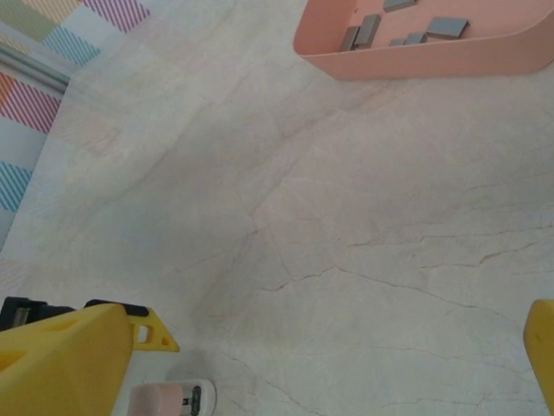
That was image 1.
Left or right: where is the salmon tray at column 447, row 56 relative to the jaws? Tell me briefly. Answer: That's right.
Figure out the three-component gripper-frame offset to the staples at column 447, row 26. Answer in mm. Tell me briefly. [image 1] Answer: 84 millimetres right, 43 millimetres up and 216 millimetres forward, gripper frame.
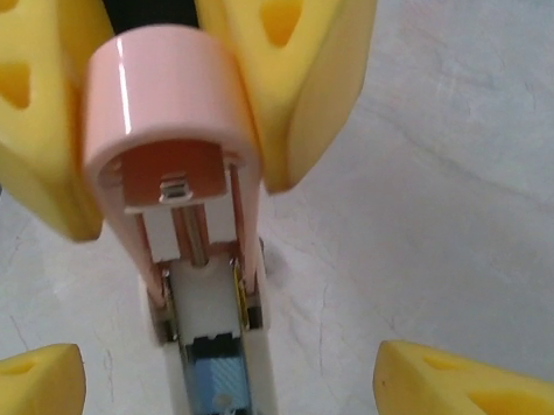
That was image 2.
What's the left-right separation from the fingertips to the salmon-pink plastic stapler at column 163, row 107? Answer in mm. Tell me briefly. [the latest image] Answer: It comes to 8 millimetres left.
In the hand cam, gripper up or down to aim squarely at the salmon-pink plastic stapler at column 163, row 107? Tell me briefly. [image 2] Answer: Shift up.
